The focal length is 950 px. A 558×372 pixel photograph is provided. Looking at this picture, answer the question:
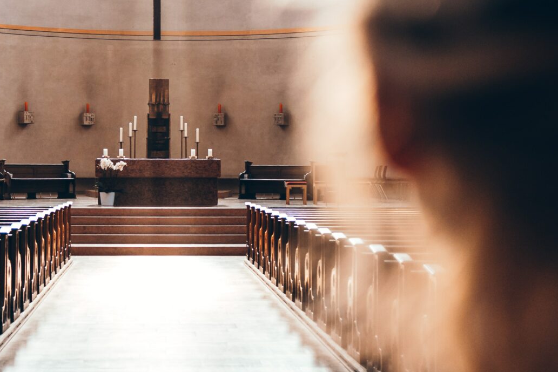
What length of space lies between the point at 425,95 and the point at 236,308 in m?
8.07

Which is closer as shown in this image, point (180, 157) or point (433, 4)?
point (433, 4)

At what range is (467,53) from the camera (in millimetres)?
481

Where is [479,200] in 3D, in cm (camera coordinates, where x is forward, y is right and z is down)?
(51, 11, 1)

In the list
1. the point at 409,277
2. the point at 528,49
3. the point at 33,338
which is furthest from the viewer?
the point at 33,338

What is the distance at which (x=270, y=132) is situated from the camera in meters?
20.1

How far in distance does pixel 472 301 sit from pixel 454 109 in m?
0.11

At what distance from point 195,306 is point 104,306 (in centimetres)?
81

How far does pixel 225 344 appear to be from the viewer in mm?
6797

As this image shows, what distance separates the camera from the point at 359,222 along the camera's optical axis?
838 millimetres

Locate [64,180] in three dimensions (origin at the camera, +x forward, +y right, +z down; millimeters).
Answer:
(17533, -3988, -111)

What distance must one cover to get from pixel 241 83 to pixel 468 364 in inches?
782

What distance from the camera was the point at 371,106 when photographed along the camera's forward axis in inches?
21.1

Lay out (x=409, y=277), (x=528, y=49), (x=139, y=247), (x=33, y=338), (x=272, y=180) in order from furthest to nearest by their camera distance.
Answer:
(x=272, y=180)
(x=139, y=247)
(x=33, y=338)
(x=409, y=277)
(x=528, y=49)

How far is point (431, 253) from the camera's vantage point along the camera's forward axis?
582mm

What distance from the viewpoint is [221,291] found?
958cm

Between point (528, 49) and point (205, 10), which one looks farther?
point (205, 10)

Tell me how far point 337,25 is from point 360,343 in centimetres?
576

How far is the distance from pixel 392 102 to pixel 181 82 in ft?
65.8

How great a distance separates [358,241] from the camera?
5.82m

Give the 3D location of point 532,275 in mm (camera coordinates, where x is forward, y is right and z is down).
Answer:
(504, 132, 46)

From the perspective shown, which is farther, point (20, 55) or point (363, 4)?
point (20, 55)

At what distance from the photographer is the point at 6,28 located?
18908 millimetres
